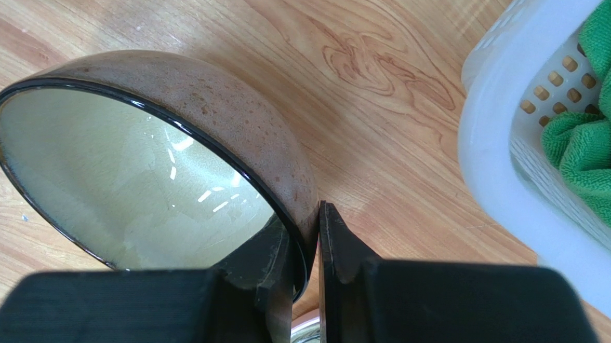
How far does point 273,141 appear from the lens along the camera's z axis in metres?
0.110

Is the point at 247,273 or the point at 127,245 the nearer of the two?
the point at 247,273

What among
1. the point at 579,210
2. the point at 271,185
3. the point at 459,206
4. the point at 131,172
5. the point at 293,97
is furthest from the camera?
the point at 459,206

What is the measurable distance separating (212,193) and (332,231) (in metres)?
0.096

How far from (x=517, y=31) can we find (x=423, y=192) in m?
0.144

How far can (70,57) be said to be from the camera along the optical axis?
17.9 cm

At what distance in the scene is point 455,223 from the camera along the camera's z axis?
0.732 feet

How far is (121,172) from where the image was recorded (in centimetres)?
16.6

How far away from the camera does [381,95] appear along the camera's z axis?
0.189 m

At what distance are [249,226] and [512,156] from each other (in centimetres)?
12.1

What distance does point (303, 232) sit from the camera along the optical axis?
4.28 inches

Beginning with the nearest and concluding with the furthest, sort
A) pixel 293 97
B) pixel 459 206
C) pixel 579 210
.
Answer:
pixel 579 210
pixel 293 97
pixel 459 206

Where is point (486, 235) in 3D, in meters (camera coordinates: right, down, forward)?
(0.123, 0.044, 0.227)

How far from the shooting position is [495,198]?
3.85 inches

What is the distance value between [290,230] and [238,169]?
26 mm

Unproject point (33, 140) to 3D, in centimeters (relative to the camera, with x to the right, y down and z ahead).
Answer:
(-10.8, -1.2, 13.2)

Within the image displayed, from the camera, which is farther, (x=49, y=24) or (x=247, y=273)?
(x=49, y=24)

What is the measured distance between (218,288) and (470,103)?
79 mm

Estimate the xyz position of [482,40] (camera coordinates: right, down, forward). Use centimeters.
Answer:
(8.6, -6.4, 16.1)

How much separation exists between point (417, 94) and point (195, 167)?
0.424 ft

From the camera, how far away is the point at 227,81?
11.3cm

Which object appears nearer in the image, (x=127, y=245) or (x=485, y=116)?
(x=485, y=116)

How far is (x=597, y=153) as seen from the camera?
0.519 ft
